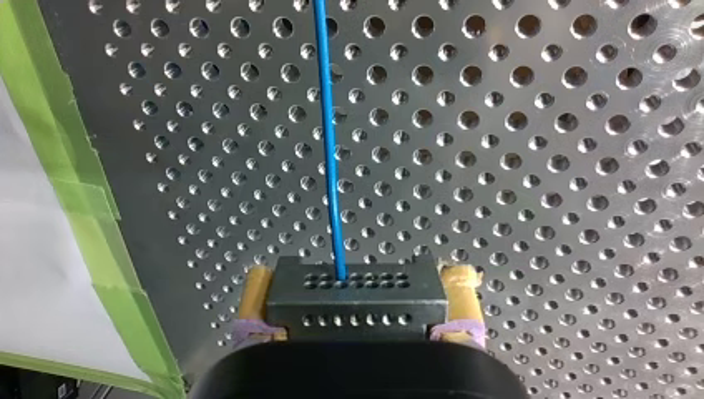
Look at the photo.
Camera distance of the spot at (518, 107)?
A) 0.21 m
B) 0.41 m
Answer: A
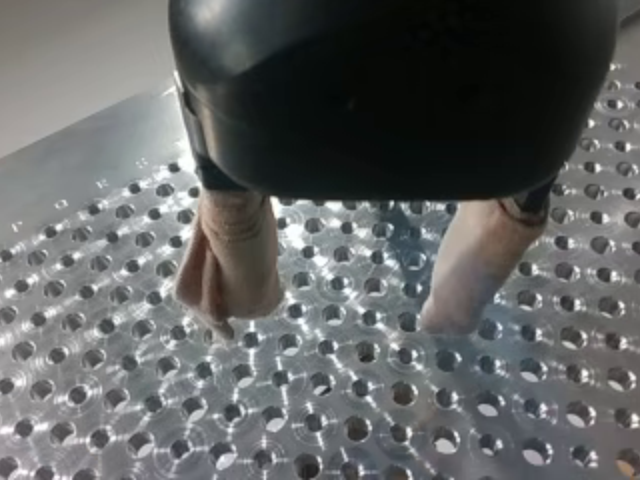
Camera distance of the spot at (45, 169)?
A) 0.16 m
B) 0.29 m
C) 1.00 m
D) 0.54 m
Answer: B
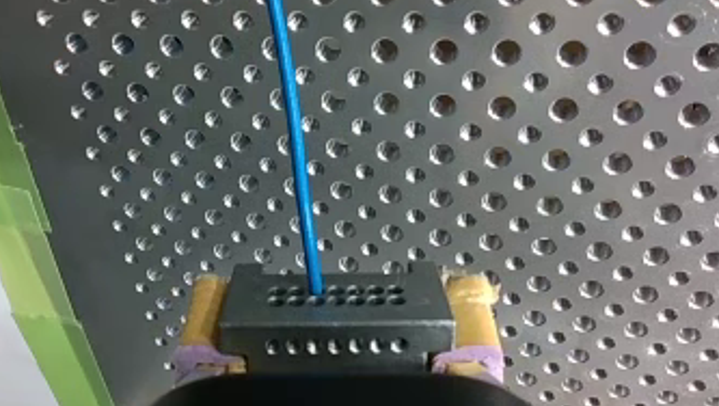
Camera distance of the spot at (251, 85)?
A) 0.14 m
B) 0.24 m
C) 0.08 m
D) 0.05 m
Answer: B
